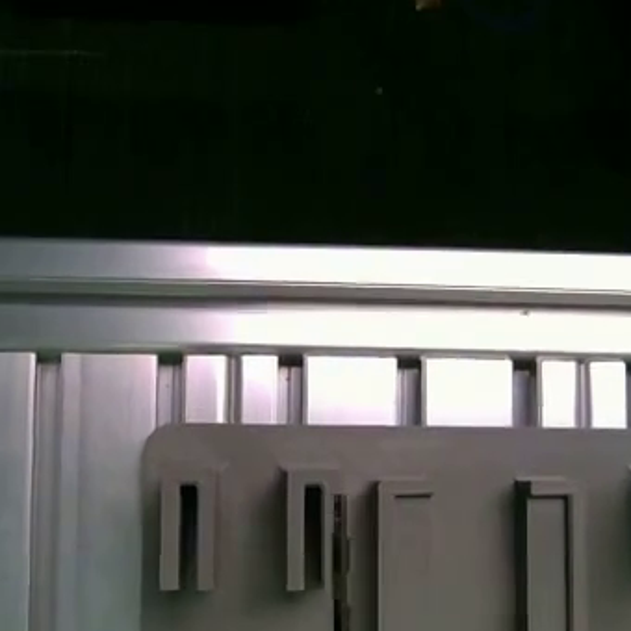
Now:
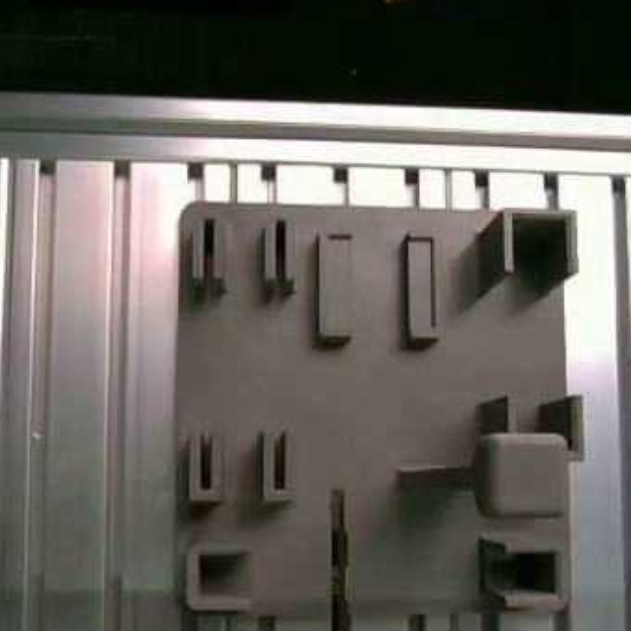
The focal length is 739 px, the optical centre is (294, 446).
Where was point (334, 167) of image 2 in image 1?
[398, 356]
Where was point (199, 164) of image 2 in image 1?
[176, 354]
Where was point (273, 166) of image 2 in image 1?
[298, 355]
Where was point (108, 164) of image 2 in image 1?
[26, 355]
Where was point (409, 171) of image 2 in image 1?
[519, 360]
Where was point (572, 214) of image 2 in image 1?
out of view
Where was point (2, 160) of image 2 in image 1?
out of view
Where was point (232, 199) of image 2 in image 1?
[231, 414]
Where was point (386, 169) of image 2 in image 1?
[484, 359]
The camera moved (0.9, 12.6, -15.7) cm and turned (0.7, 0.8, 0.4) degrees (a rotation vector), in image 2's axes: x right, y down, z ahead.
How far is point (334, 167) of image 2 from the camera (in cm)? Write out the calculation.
In image 1: (398, 356)
Lens distortion: small
With the camera's turn undone = (398, 356) rotated by (-0.7, -0.8, -0.4) degrees = (387, 365)
Shift in y = 365 - 167 = 198 px
Pixels from centre = 365 - 446 = -81 px
Depth = (focal length * move down - pixels from centre * move ahead) / shift = (739 * 12.6 - (-81) * (-15.7)) / 198 = (9311.4 - 1271.7) / 198 = 8039.7 / 198 = 40.6 cm
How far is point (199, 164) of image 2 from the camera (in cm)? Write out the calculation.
In image 1: (176, 354)
Lens distortion: small
With the camera's turn undone = (176, 354) rotated by (-0.7, -0.8, -0.4) degrees = (165, 364)
Shift in y = 364 - 164 = 200 px
Pixels from centre = 364 - 446 = -82 px
Depth = (focal length * move down - pixels from centre * move ahead) / shift = (739 * 12.6 - (-82) * (-15.7)) / 200 = (9311.4 - 1287.4) / 200 = 8024 / 200 = 40.1 cm
